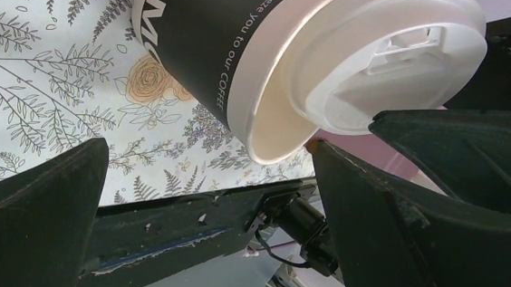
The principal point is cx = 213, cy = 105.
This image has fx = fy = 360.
Prompt: What would the camera-frame (x right, y down, z forward) coordinates of the coffee cup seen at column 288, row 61 be, in cm, if you shifted the origin to the gripper's fingertips?
Response: (3.2, -3.6, -0.5)

Prompt: What is the position of the round white lid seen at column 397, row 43 relative to the gripper's fingertip point, as x, y, z in cm with camera axes x right, y down, z forward?
Response: (7.1, -4.2, -1.4)

